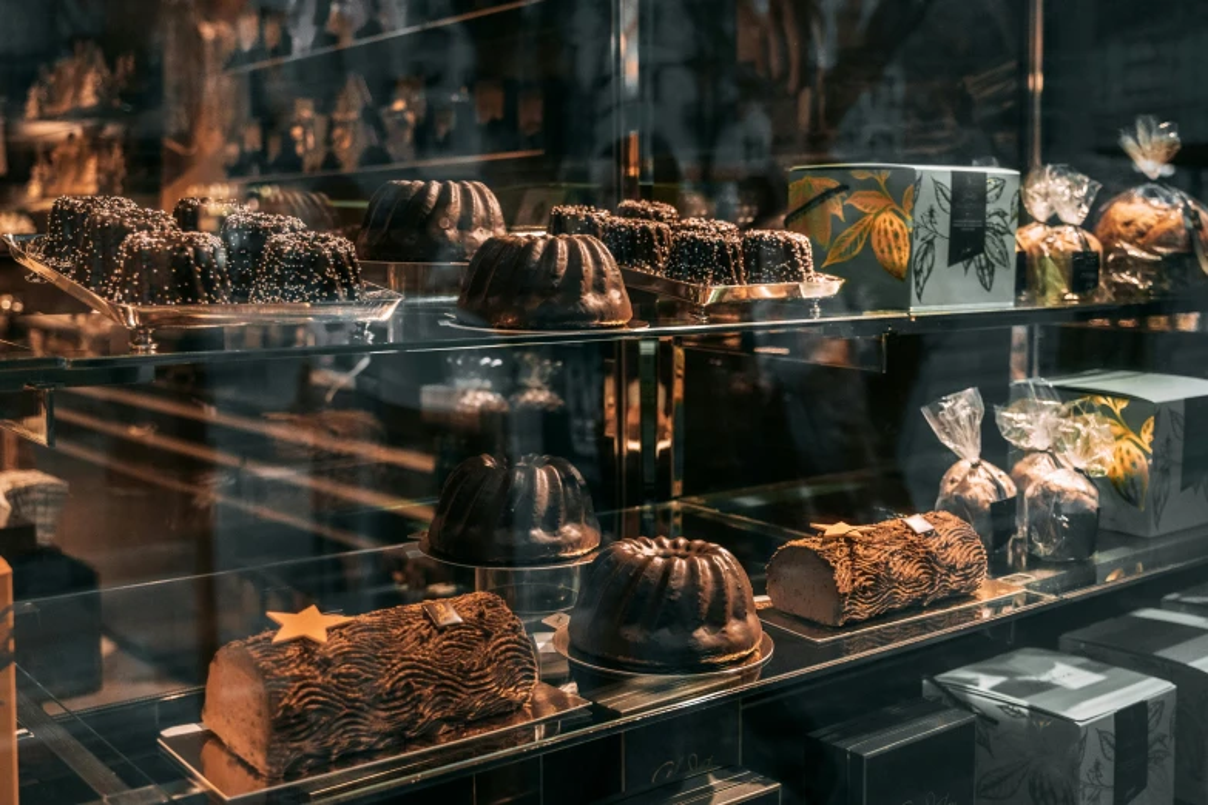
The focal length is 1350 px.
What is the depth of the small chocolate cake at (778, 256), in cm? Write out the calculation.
Opposite edges: (743, 256), (813, 256)
True size ≈ 9.6 cm
Size in the image = 813 - 743 = 70 px
Distance = focal length · true size / size in the image = 1350 · 9.6 / 70 = 185.1 cm
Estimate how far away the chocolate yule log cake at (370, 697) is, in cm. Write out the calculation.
Opposite edges: (203, 724), (528, 634)
True size ≈ 35.1 cm
Size in the image = √((528 - 203)² + (724 - 634)²) = 337 px
Distance = focal length · true size / size in the image = 1350 · 35.1 / 337 = 140.6 cm
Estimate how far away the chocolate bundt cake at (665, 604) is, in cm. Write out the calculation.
Opposite edges: (567, 624), (762, 624)
True size ≈ 23.5 cm
Size in the image = 762 - 567 = 195 px
Distance = focal length · true size / size in the image = 1350 · 23.5 / 195 = 162.7 cm
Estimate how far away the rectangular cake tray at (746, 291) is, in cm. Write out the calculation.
Opposite edges: (624, 282), (840, 289)
True size ≈ 29.1 cm
Size in the image = √((840 - 624)² + (289 - 282)²) = 216 px
Distance = focal length · true size / size in the image = 1350 · 29.1 / 216 = 181.9 cm
